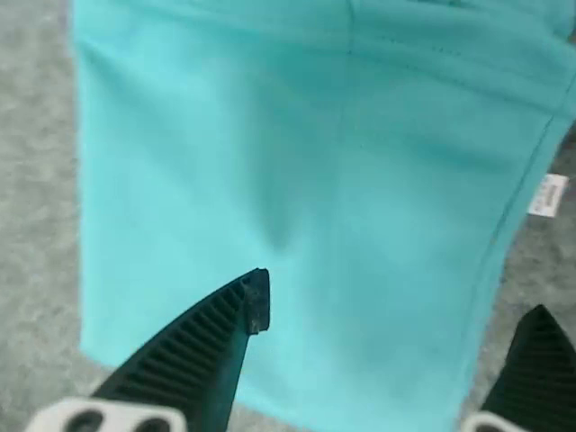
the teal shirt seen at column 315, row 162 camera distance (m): 0.14
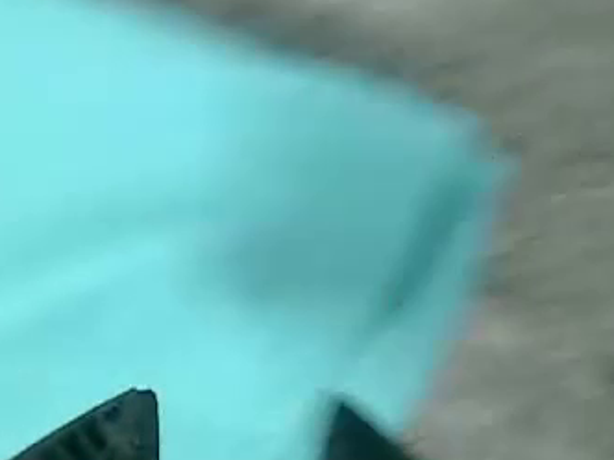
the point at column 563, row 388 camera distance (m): 0.19
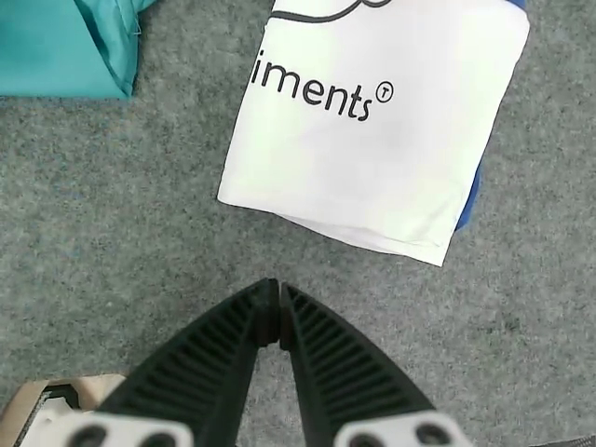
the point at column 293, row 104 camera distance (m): 0.23
